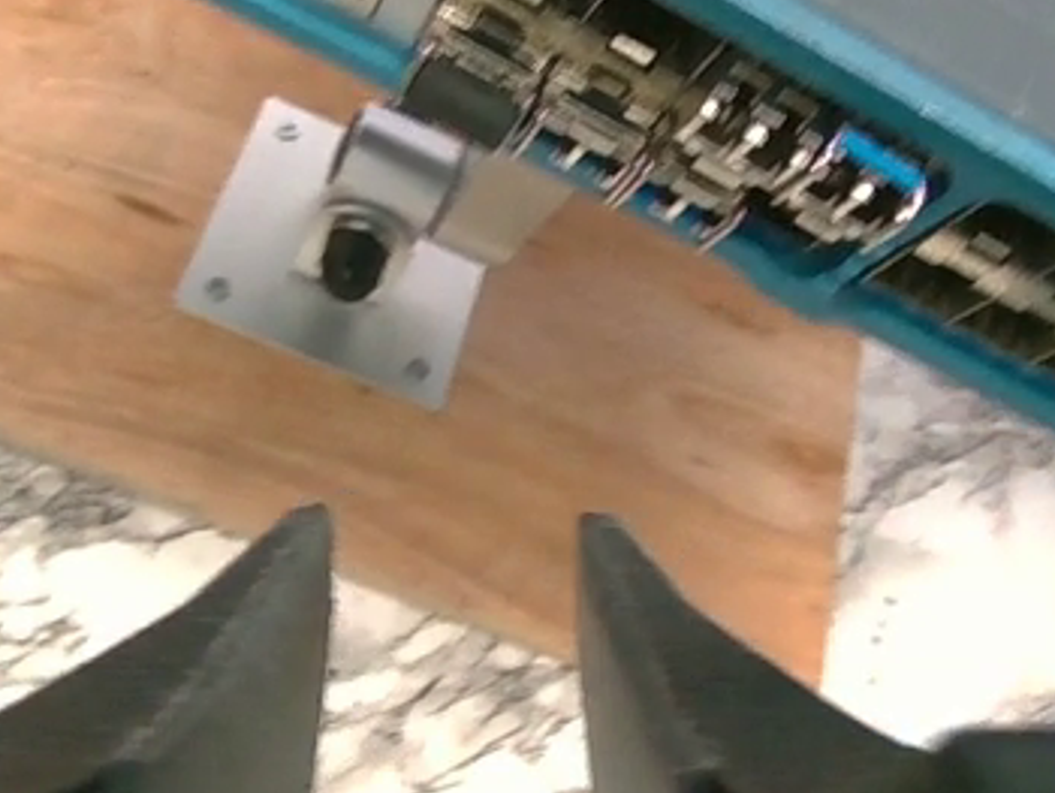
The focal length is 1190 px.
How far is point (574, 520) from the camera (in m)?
0.43
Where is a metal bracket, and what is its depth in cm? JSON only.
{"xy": [348, 251], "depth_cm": 38.6}
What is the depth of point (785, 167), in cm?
13.3
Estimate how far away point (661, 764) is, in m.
0.08
